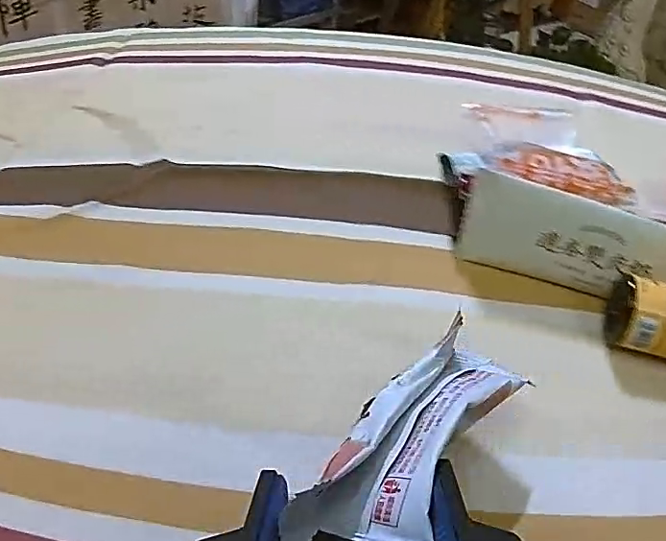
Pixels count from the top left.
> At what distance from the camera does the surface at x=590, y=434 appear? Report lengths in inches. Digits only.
5.9
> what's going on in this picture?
a gripper is holding a crumpled wrapper over a striped cloth, with an open box of packets and a yellow cylinder off to the right.
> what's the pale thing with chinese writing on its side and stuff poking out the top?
an open box
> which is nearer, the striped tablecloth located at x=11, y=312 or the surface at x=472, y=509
surface at x=472, y=509
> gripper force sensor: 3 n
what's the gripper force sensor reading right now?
the gripper force sensor reads 3 n.
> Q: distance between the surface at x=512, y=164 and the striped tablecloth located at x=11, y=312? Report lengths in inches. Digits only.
6.9
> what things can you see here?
wrapper, open box, packets, yellow cylinder, striped cloth
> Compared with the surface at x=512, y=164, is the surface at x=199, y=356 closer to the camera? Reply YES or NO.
YES
